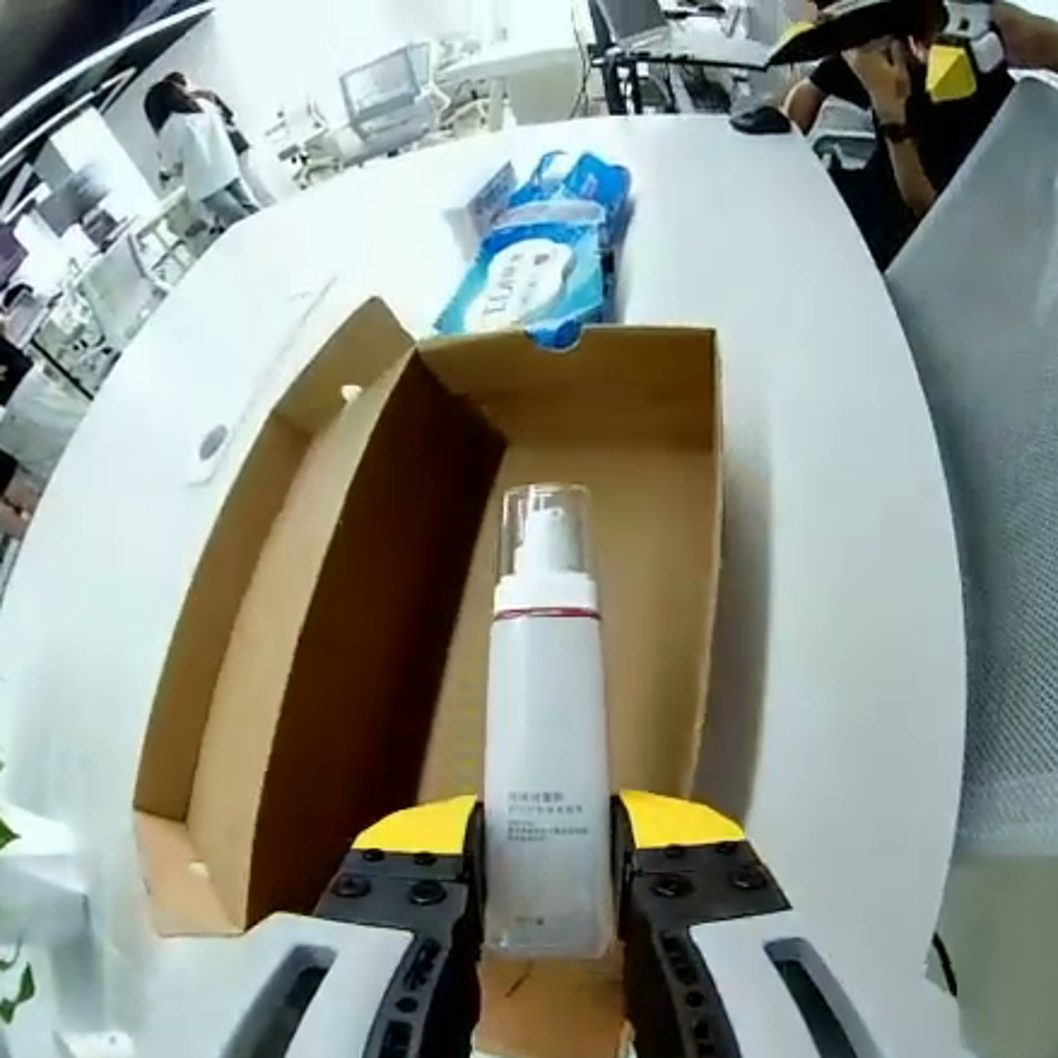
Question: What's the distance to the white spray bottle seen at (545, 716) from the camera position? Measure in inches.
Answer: about 4 inches

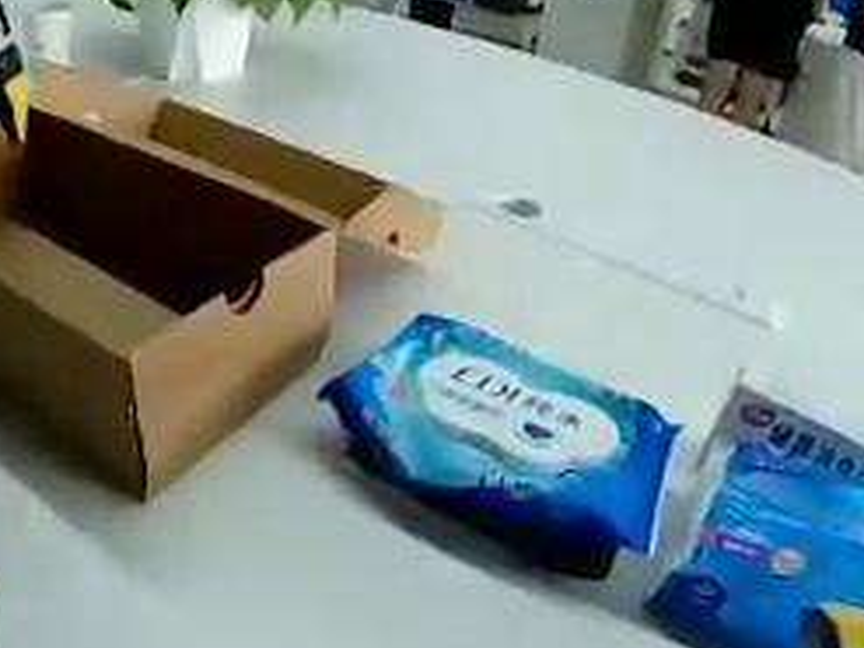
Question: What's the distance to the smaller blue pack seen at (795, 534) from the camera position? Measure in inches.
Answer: about 11 inches

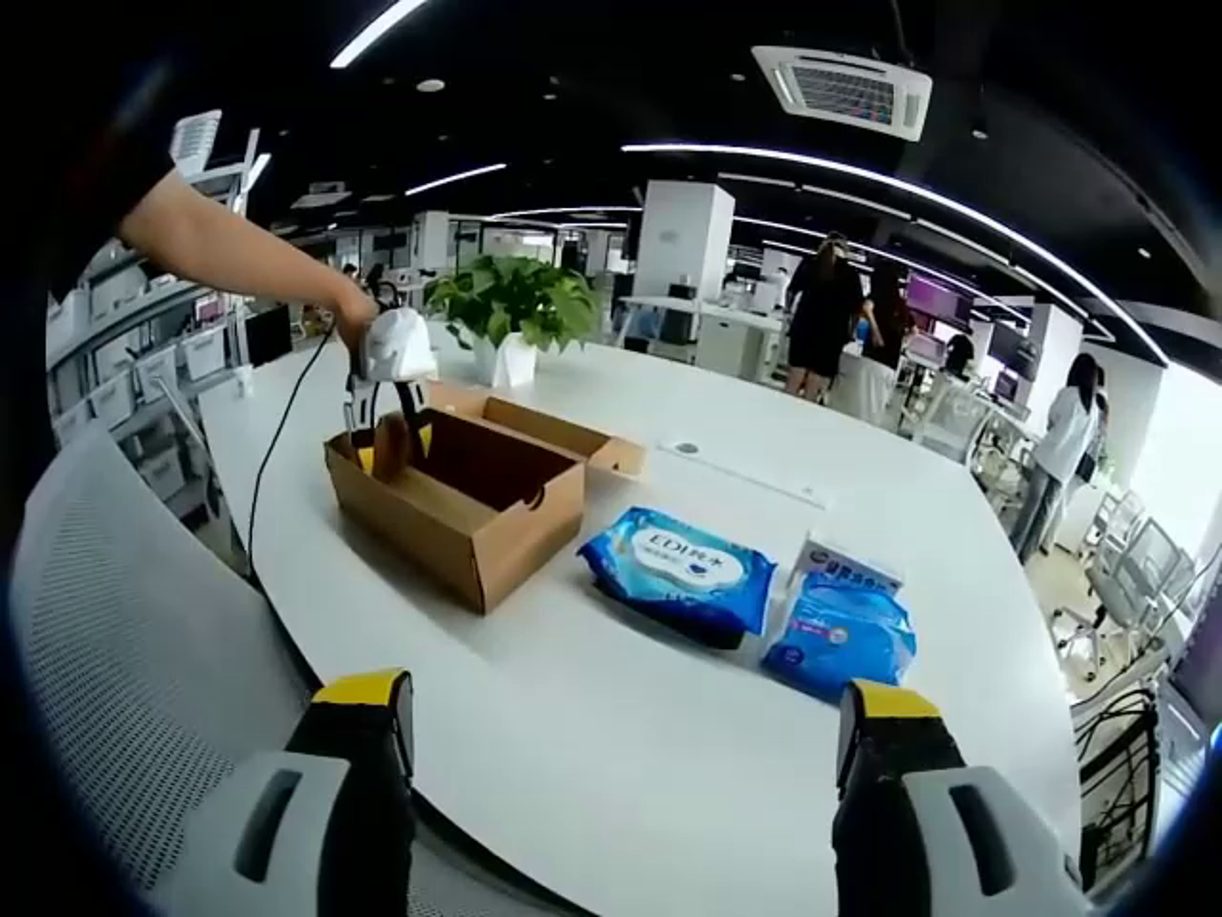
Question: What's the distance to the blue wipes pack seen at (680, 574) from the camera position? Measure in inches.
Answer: about 14 inches

